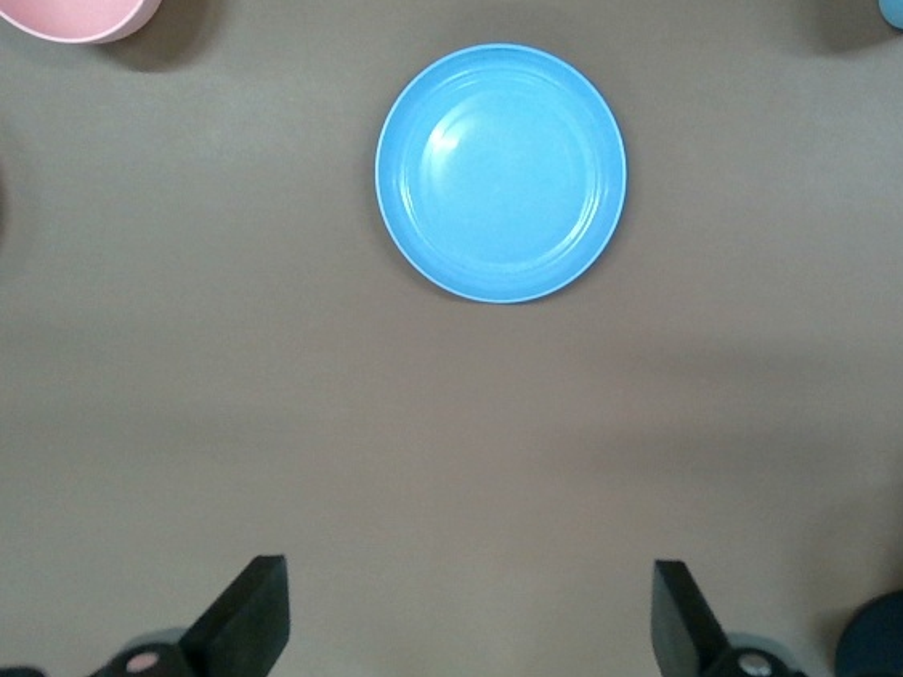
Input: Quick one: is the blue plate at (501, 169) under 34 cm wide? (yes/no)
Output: Yes.
